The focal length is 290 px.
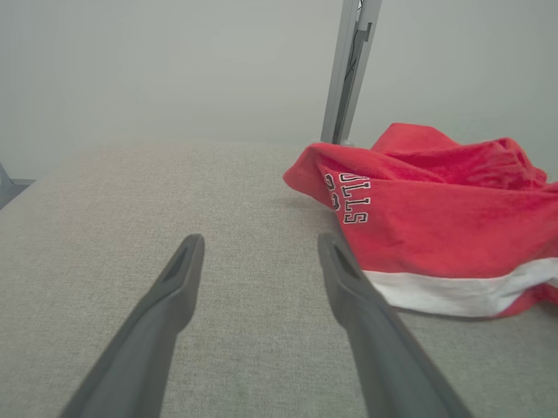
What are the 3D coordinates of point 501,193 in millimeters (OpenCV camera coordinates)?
(165, -11, 217)

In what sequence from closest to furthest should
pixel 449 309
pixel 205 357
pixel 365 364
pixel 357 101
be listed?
pixel 365 364 < pixel 205 357 < pixel 449 309 < pixel 357 101

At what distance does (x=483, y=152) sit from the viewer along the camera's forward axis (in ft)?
0.817

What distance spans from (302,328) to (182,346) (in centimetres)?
8.4

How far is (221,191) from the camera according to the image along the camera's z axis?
0.328 m

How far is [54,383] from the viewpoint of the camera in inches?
6.83

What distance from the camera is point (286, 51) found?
0.609m

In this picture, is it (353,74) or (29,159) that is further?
(29,159)

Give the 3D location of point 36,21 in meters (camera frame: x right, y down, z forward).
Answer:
(-0.523, -0.406, 0.564)

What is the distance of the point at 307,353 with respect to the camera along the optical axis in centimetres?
19.6

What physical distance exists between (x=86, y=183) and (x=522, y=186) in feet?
1.463

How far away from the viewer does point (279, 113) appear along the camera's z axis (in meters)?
0.700

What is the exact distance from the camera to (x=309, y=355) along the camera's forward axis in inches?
7.69

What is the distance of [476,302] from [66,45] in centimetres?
84.7

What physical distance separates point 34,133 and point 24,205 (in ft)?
2.008

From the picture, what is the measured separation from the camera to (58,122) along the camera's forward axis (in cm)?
72.1

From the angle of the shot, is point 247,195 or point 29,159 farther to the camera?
point 29,159

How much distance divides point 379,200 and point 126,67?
668mm

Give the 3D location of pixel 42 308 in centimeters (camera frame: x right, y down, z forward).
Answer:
(-18.1, 7.7, 21.0)

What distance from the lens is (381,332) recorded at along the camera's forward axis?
2.65 inches

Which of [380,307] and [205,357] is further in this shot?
[205,357]

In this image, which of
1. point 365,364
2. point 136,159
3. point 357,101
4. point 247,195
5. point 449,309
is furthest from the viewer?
point 357,101

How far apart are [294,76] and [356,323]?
2.152ft
